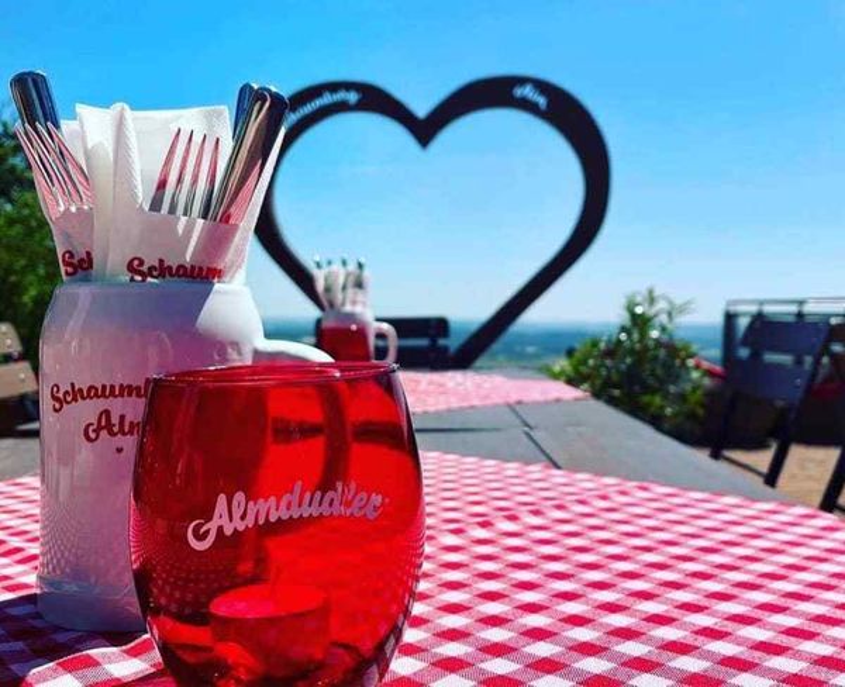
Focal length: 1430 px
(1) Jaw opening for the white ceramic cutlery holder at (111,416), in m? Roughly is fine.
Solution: Roughly 0.11 m.
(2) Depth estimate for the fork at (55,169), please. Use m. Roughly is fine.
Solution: Approximately 0.57 m.
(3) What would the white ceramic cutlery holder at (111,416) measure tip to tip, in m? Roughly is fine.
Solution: It's 0.16 m long.
